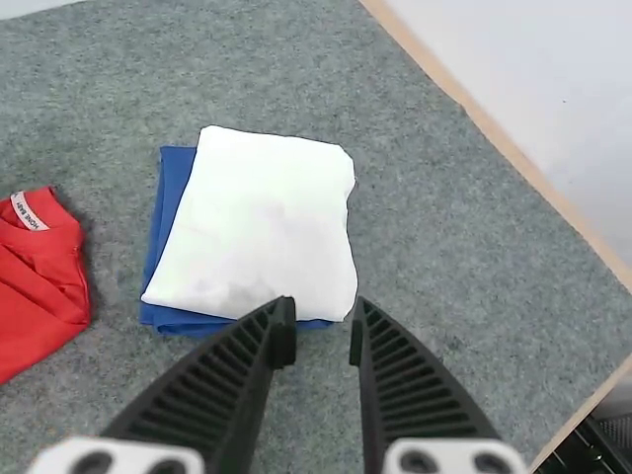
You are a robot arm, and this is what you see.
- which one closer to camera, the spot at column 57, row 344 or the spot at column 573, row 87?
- The spot at column 57, row 344
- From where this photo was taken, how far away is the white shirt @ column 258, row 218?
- Approximately 30.9 cm
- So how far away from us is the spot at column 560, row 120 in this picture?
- Approximately 39.3 cm
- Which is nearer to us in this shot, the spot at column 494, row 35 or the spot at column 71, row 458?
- The spot at column 71, row 458
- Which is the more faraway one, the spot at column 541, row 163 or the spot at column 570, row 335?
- The spot at column 541, row 163
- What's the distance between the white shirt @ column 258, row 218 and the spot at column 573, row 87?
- Approximately 28.3 cm
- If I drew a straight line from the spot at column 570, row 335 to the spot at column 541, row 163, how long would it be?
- Approximately 16.0 cm
